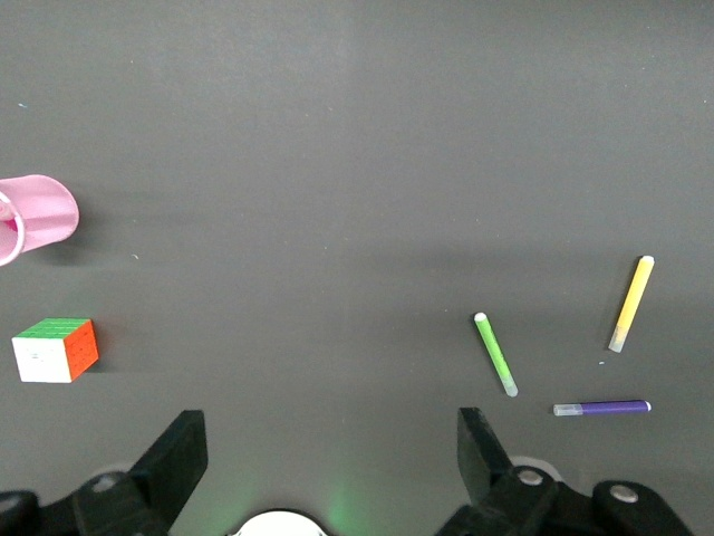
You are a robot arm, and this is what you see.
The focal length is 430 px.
**Question:** Pick the nearer of the point at (x=273, y=509) and the point at (x=621, y=214).
A. the point at (x=273, y=509)
B. the point at (x=621, y=214)
**Answer:** B

**Question:** Pick the nearer of the point at (x=489, y=373) and the point at (x=57, y=72).
A. the point at (x=489, y=373)
B. the point at (x=57, y=72)
**Answer:** B

**Question:** Pick the nearer of the point at (x=259, y=92) and the point at (x=605, y=446).
A. the point at (x=605, y=446)
B. the point at (x=259, y=92)
**Answer:** B

**Question:** how far apart the point at (x=259, y=92) and the point at (x=489, y=373)
A. 159 mm
B. 271 mm
C. 462 mm
**Answer:** C

**Question:** Depth reading at the point at (x=162, y=142)?
A. 756 mm
B. 498 mm
**Answer:** B

